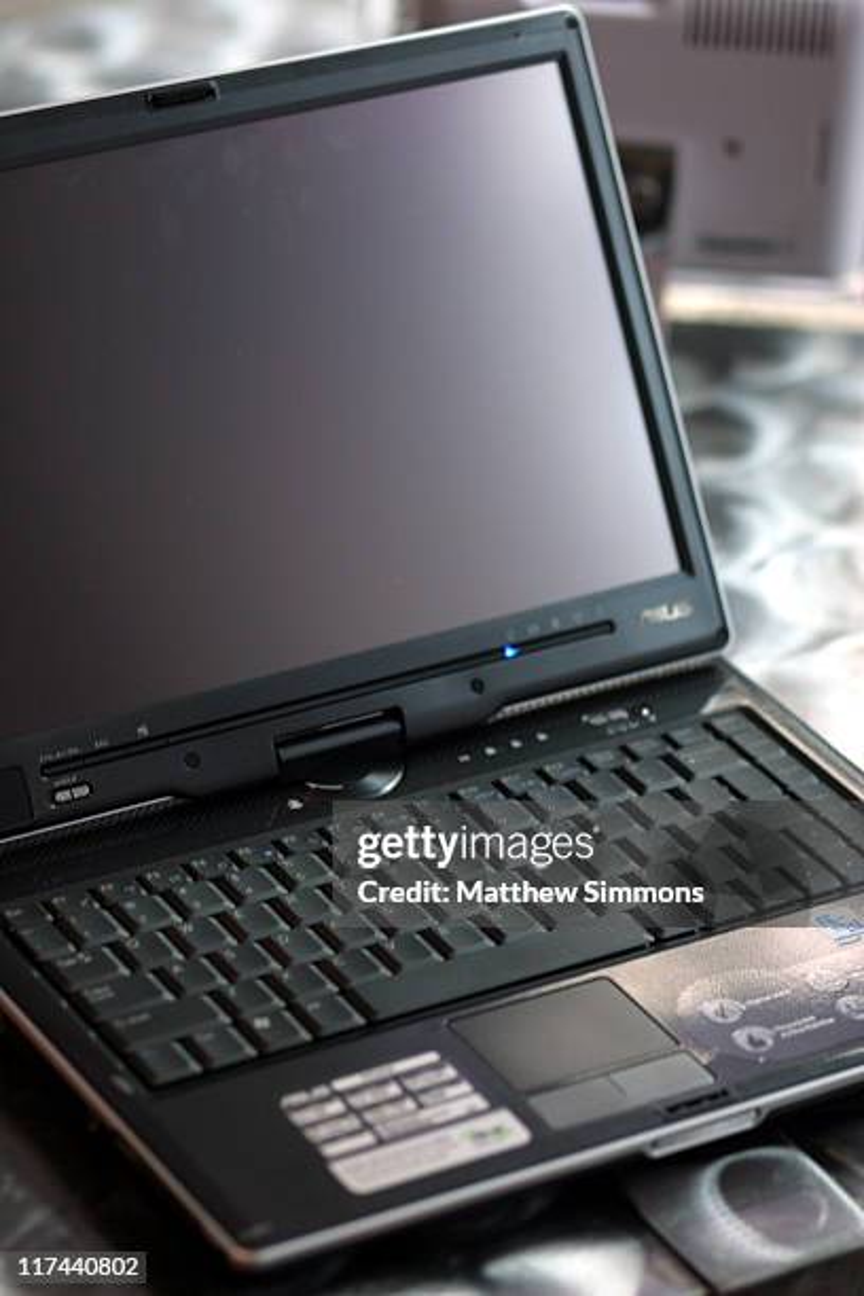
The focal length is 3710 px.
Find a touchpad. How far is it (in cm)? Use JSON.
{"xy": [564, 1036], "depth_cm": 115.0}
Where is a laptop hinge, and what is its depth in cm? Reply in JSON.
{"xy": [346, 754], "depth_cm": 128.1}
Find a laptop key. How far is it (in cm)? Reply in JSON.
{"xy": [502, 966], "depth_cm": 117.6}
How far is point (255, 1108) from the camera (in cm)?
111.0
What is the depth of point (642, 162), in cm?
165.1
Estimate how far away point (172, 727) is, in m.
1.254
